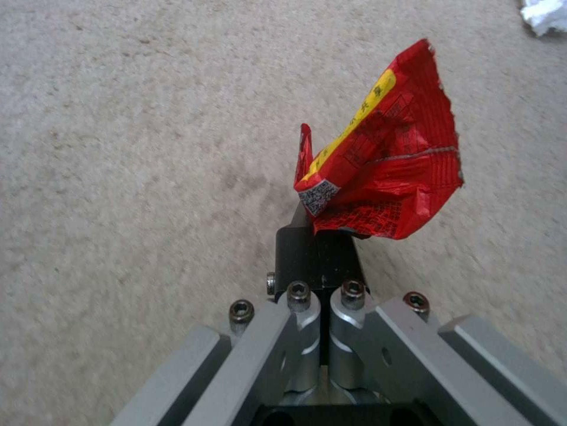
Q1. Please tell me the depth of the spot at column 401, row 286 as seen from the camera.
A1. 11.6 centimeters

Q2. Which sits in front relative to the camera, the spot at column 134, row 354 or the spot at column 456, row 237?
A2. the spot at column 134, row 354

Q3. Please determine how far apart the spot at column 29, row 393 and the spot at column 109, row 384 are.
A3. 2.4 centimeters

